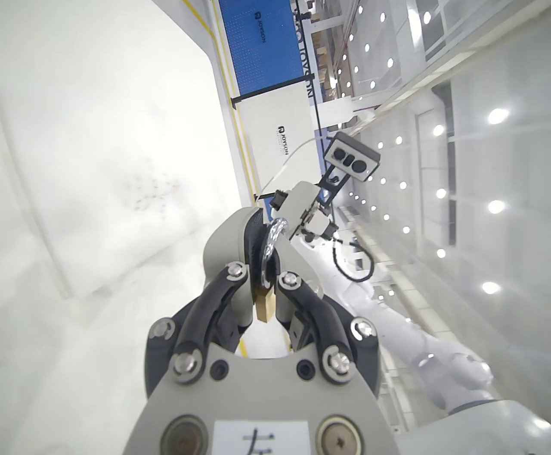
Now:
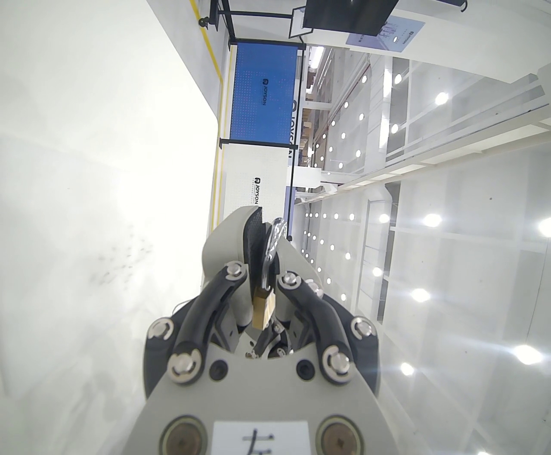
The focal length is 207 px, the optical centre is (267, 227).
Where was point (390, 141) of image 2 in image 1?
[426, 35]
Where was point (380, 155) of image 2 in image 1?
[417, 55]
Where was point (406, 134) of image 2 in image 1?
[442, 19]
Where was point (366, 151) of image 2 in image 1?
[400, 57]
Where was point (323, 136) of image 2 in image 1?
[344, 57]
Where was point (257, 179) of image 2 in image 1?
[281, 128]
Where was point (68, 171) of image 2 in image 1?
[66, 101]
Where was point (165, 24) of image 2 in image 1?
out of view
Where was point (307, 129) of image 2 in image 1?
[322, 56]
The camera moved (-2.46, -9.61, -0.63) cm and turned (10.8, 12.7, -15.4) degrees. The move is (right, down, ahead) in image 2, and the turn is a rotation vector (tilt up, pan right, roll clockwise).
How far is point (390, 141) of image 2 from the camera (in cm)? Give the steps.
In image 1: (426, 35)
Lens distortion: too large to triangulate
Depth by eye ≈ 655.3 cm
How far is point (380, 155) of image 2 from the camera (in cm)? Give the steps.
In image 1: (417, 55)
Lens distortion: too large to triangulate
Depth by eye ≈ 673.6 cm
